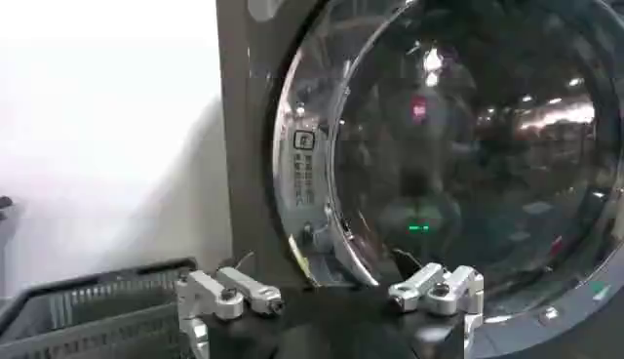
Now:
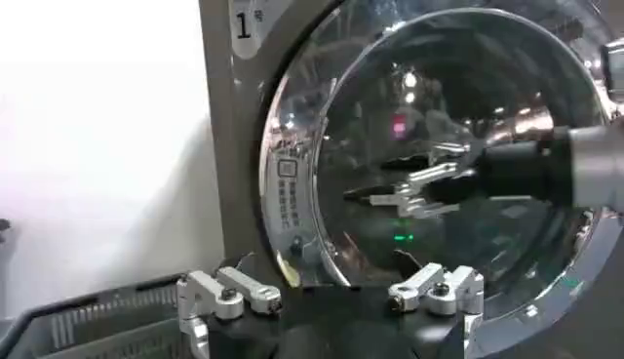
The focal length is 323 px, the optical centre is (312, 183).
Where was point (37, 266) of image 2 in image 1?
[39, 245]
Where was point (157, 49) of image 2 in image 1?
[166, 27]
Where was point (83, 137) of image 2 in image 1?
[88, 115]
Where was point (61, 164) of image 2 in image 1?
[66, 142]
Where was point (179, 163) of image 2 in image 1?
[185, 146]
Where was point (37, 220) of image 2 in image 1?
[40, 199]
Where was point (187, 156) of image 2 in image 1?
[194, 139]
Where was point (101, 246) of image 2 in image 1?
[104, 227]
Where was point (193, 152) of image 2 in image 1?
[200, 136]
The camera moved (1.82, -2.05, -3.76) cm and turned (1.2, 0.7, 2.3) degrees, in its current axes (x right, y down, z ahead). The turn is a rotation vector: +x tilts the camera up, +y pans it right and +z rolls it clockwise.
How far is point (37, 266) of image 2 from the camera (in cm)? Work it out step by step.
Match in image 1: (39, 245)
Lens distortion: small
With the camera's turn undone = (39, 245) rotated by (-1.2, -0.7, -2.3) degrees = (34, 264)
Shift in x = 34 - 37 = -3 px, too small to triangulate
Depth ≈ 138.7 cm
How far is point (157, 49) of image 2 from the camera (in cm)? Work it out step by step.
Match in image 1: (166, 27)
Lens distortion: small
With the camera's turn undone = (166, 27) rotated by (-1.2, -0.7, -2.3) degrees = (157, 40)
Shift in y = 40 - 49 = -9 px, too small to triangulate
Depth ≈ 136.0 cm
